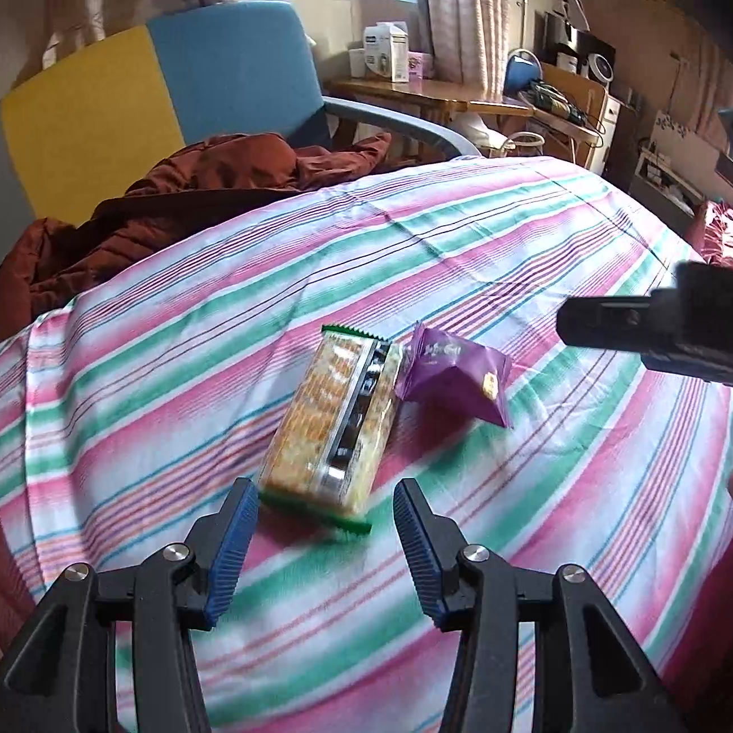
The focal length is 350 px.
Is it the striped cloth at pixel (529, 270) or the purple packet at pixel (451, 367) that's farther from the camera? The striped cloth
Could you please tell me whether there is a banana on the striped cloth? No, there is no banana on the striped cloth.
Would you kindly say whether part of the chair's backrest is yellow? Yes, part is yellow.
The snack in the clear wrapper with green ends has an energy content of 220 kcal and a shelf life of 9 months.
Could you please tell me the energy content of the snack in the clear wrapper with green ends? 220 kcal
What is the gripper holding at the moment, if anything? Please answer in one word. Nothing
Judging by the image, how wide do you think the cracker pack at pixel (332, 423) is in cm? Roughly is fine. Roughly 5cm
